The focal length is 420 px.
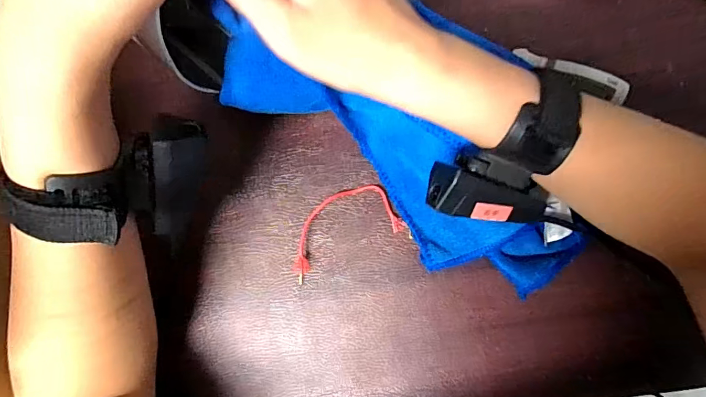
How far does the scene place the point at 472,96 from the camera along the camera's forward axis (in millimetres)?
215

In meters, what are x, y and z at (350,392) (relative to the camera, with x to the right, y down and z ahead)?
(-0.002, 0.146, 0.316)

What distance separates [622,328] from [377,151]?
0.713 ft

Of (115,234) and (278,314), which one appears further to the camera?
(278,314)

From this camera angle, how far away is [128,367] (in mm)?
257

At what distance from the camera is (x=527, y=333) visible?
31.2 centimetres

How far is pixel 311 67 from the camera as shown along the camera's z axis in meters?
0.207

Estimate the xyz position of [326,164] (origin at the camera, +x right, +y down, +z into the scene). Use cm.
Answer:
(-2.2, -2.8, 34.5)

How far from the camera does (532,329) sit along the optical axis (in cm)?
31.1

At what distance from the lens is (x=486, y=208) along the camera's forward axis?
0.256 m

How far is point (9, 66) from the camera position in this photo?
0.175 metres

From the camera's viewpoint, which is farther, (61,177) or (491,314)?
(491,314)

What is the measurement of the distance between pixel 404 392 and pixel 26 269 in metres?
0.252

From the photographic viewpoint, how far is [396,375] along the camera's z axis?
0.315m

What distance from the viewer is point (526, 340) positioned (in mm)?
310

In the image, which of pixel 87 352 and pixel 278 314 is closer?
pixel 87 352

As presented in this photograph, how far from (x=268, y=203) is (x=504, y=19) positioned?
249 mm

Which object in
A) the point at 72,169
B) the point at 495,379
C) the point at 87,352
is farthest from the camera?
the point at 495,379

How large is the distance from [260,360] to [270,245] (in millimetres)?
88

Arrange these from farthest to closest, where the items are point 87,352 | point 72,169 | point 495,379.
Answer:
point 495,379 > point 87,352 > point 72,169

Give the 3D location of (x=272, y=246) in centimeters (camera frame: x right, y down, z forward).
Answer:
(-6.5, 3.9, 33.8)

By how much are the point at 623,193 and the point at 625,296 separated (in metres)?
0.082

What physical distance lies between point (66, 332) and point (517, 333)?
29.4 cm
